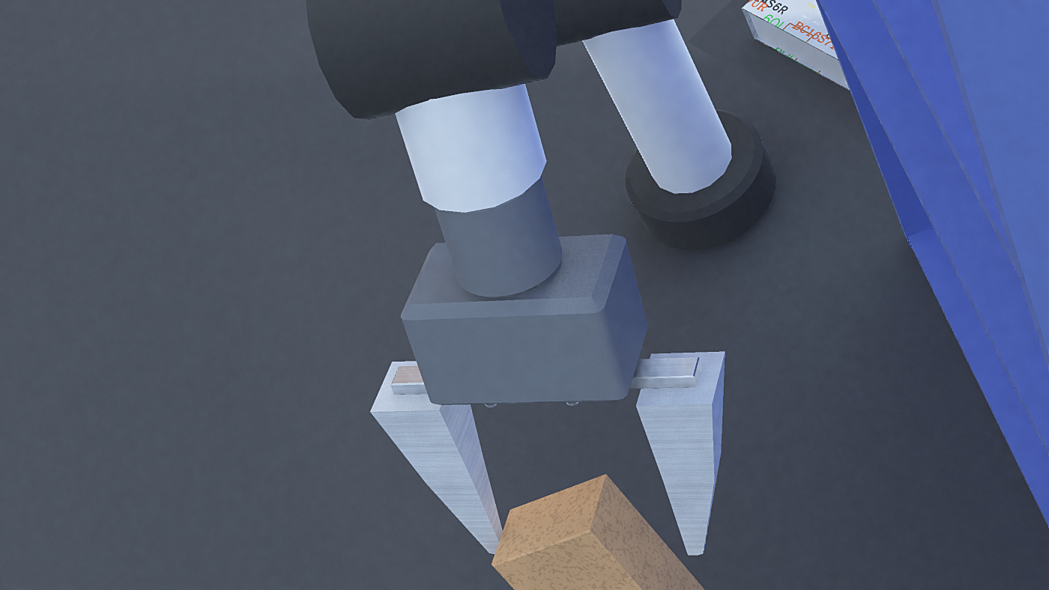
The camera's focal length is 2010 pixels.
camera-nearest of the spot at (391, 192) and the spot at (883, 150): spot at (883, 150)
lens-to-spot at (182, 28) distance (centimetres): 147.8
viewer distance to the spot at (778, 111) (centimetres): 121.0
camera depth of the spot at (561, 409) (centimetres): 113.8
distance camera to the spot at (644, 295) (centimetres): 116.5
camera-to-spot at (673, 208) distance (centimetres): 114.8
